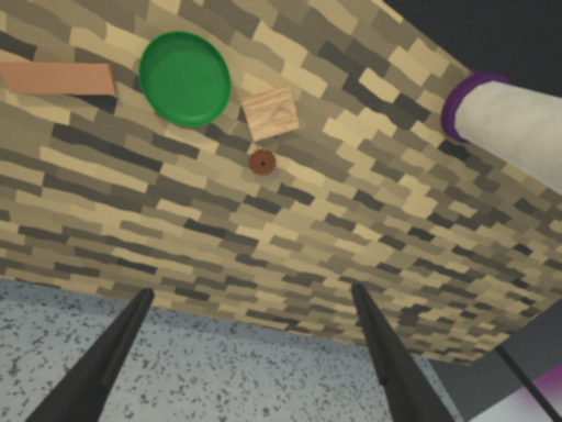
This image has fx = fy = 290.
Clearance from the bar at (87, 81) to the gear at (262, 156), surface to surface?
~17 cm
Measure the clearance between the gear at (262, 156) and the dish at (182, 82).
~7 cm
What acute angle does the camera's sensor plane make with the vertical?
~55°
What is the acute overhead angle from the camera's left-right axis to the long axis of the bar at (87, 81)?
~3°
